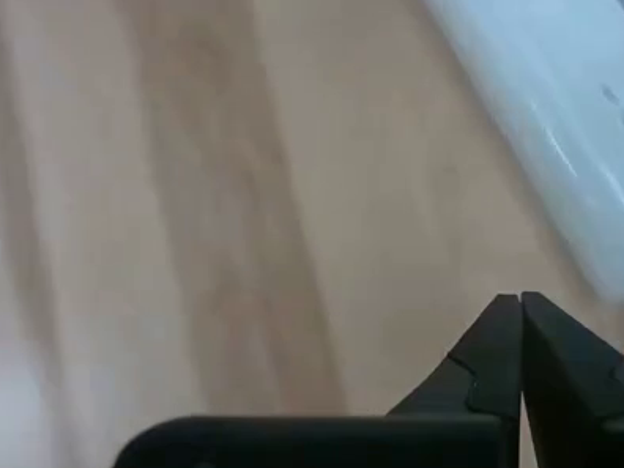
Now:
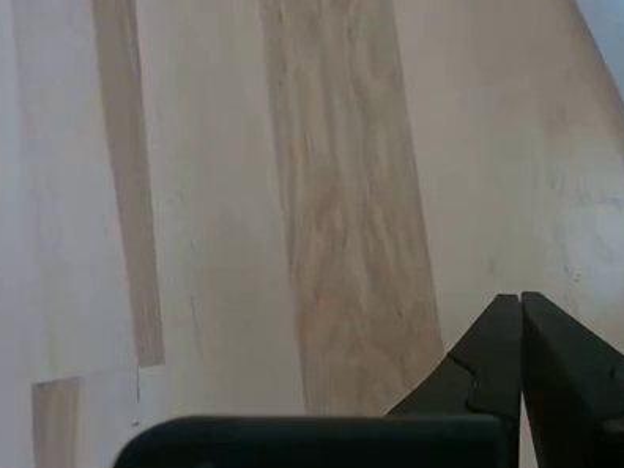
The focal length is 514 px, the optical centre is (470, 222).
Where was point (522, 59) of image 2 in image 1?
[405, 114]
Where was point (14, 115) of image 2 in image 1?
out of view
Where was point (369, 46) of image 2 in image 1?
[250, 122]
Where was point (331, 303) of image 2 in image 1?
[236, 392]
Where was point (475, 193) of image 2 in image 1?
[369, 261]
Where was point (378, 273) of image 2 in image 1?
[280, 356]
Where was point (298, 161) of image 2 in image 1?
[190, 250]
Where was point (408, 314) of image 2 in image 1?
[314, 396]
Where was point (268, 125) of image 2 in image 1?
[157, 216]
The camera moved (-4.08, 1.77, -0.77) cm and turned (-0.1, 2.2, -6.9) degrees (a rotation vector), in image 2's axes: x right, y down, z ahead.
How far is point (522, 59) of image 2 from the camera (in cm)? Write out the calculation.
Match in image 1: (405, 114)
Lens distortion: small
Corrected for the turn = (405, 114) rotated by (0.1, -2.2, 6.9) degrees = (398, 104)
Disparity in x = 398 - 522 = -124 px
Pixels from centre = 398 - 470 = -72 px
Depth = (focal length · move right - pixels from centre · move ahead) / disparity = (514 · (-4.08) - (-72) · (-0.77)) / (-124) = (-2097.12 - 55.44) / (-124) = -2152.56 / (-124) = 17.4 cm
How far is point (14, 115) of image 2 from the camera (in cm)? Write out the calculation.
Match in image 1: out of view, so can't triangulate
Depth ≈ 17.2 cm
